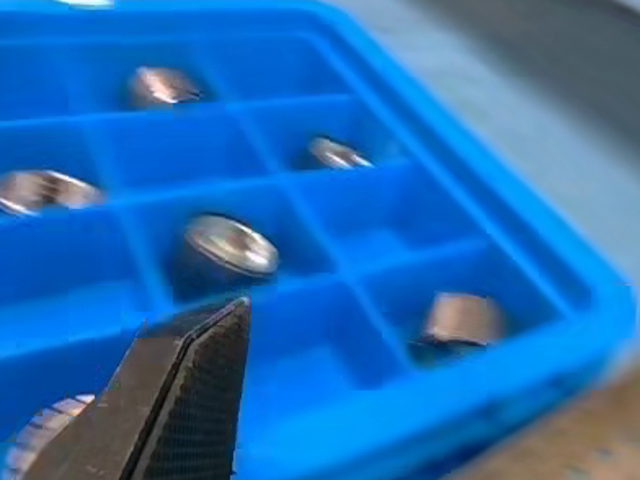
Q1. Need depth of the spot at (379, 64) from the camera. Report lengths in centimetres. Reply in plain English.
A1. From the lens, the spot at (379, 64) is about 26.7 cm away.

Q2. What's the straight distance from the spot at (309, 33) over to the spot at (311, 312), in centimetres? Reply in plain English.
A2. The actual distance between the spot at (309, 33) and the spot at (311, 312) is close to 16.2 cm.

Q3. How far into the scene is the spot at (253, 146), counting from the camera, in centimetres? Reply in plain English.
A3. The picture puts the spot at (253, 146) at a depth of 24.7 cm.

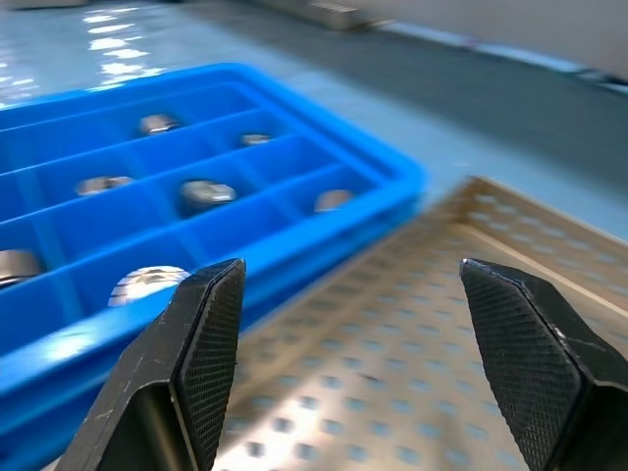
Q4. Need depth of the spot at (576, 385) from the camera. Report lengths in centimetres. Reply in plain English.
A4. From the lens, the spot at (576, 385) is about 5.9 cm away.

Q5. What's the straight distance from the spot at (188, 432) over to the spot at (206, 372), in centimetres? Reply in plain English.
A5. The actual distance between the spot at (188, 432) and the spot at (206, 372) is close to 1.1 cm.

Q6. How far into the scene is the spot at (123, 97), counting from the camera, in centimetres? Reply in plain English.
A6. The picture puts the spot at (123, 97) at a depth of 28.4 cm.

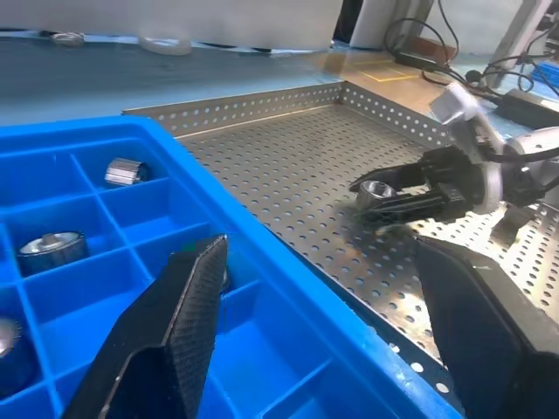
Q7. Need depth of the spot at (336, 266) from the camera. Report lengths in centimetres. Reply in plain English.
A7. From the lens, the spot at (336, 266) is about 26.6 cm away.

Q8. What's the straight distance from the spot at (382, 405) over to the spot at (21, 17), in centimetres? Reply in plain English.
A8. The actual distance between the spot at (382, 405) and the spot at (21, 17) is close to 65.8 cm.

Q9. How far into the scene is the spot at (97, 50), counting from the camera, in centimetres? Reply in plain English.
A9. The picture puts the spot at (97, 50) at a depth of 54.7 cm.

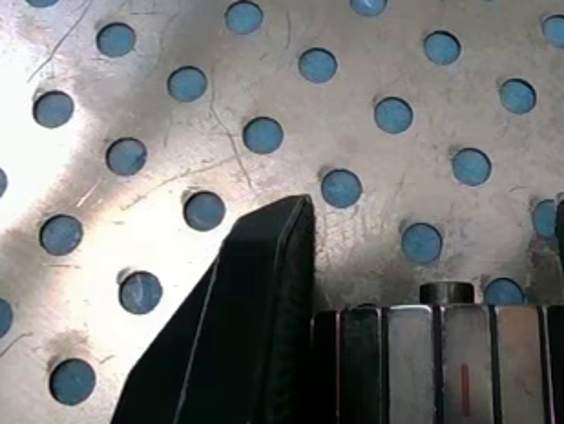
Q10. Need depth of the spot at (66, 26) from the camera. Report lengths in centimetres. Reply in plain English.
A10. From the lens, the spot at (66, 26) is about 12.3 cm away.

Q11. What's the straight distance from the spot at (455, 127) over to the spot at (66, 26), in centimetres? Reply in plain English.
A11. The actual distance between the spot at (455, 127) and the spot at (66, 26) is close to 6.8 cm.

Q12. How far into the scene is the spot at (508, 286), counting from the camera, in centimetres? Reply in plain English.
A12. The picture puts the spot at (508, 286) at a depth of 11.1 cm.

